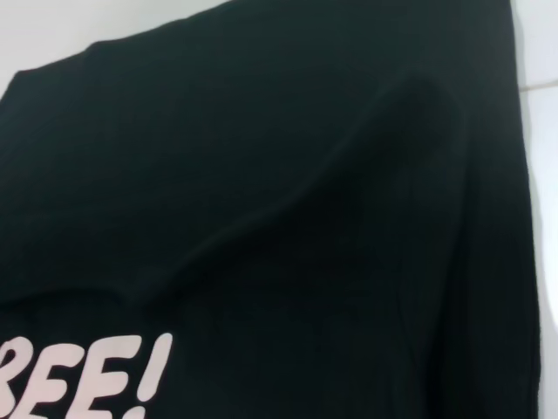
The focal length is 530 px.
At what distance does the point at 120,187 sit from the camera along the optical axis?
1.285 feet

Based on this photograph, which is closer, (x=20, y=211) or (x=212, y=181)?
(x=212, y=181)

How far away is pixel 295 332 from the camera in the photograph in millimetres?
255

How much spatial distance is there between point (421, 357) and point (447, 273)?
4.1cm

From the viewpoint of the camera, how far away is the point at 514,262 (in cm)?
23.4

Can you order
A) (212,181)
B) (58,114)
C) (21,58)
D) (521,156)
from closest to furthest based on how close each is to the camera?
(521,156)
(212,181)
(58,114)
(21,58)

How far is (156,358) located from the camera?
28.0 cm

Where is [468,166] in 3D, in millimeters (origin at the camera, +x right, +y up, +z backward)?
(95, 23, -273)

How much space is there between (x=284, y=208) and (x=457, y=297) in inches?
4.25

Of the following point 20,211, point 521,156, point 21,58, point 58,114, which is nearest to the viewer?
point 521,156

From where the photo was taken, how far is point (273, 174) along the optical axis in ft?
1.086

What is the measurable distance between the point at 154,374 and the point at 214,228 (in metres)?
0.091

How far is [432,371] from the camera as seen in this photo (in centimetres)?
21.9

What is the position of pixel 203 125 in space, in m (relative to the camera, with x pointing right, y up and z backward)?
(-0.060, 0.065, -0.396)

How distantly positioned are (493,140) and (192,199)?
18.7cm

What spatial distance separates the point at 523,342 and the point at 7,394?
277 millimetres

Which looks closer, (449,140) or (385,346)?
(385,346)

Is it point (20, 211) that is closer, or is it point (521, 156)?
point (521, 156)

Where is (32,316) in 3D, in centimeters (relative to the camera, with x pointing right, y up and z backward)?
(-16.1, -6.7, -34.2)

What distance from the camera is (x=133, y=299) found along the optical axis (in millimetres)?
310

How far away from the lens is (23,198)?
43.9cm

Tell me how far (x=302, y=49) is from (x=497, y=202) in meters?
0.210

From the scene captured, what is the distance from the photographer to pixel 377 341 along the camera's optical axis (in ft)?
0.769
